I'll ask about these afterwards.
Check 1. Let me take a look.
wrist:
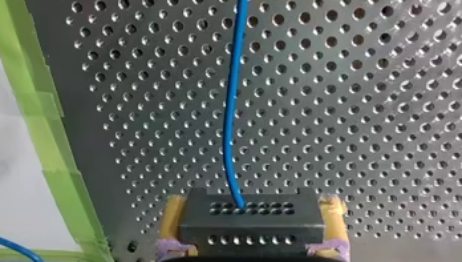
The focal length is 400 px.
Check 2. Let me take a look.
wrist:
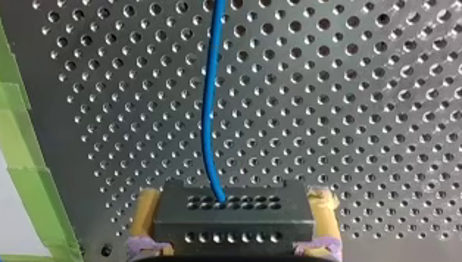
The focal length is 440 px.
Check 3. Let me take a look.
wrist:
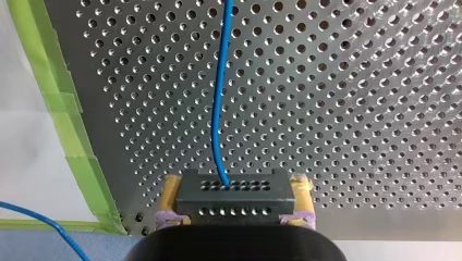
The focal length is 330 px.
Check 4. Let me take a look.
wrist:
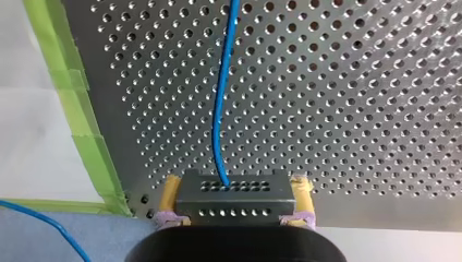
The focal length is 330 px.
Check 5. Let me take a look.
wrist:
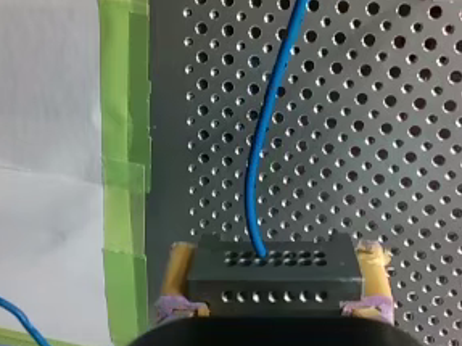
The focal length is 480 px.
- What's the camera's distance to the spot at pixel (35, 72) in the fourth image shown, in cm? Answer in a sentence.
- Looking through the camera, the spot at pixel (35, 72) in the fourth image shown is about 37.0cm away.
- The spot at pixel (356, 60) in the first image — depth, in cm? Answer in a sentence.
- Along the camera's viewing axis, the spot at pixel (356, 60) in the first image is 31.7cm out.
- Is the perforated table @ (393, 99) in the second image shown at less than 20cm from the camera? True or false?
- False.
